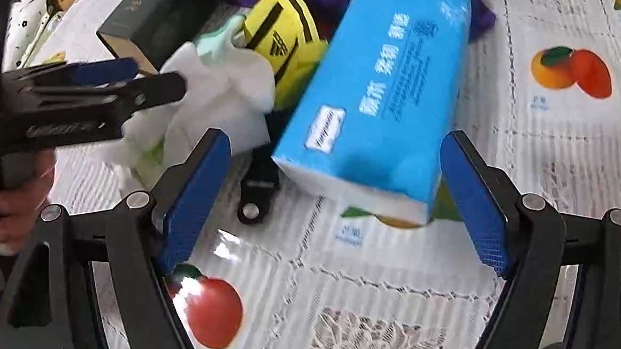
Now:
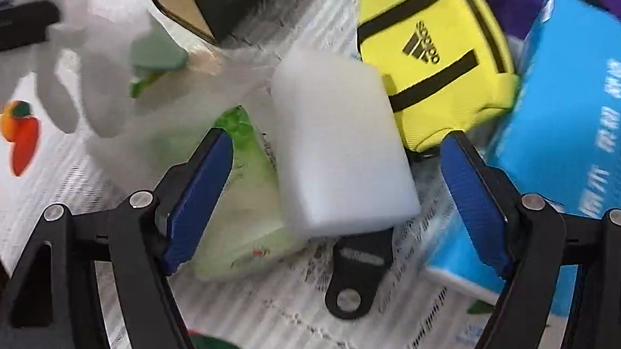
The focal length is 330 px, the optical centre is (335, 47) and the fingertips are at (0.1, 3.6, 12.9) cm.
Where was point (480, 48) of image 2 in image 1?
[299, 34]
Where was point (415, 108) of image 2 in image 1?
[279, 84]
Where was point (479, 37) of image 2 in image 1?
[300, 28]
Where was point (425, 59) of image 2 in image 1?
[281, 53]
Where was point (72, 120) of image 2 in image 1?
[82, 141]
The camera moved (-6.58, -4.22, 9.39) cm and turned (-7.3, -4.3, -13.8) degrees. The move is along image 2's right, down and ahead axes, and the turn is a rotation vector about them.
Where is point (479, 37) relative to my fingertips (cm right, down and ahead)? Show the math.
In image 1: (300, 28)
Lens distortion: too large to triangulate
Depth ≈ 13.8 cm
Right of the camera ≈ 6.4 cm
Down from the camera ≈ -0.4 cm
Offset = (right, down, depth) - fingertips = (6.4, -0.4, 13.8) - (0.1, 3.6, 12.9) = (6.3, -4.0, 0.9) cm
If I closed now, would that point be between the fingertips? no
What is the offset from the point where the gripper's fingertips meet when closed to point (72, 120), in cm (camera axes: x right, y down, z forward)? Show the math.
In image 1: (82, 141)
Lens distortion: too large to triangulate
Depth ≈ 12.6 cm
Right of the camera ≈ -13.5 cm
Down from the camera ≈ 3.8 cm
Offset = (right, down, depth) - fingertips = (-13.5, 3.8, 12.6) - (0.1, 3.6, 12.9) = (-13.6, 0.2, -0.3) cm
If I closed now, would that point be between the fingertips? no
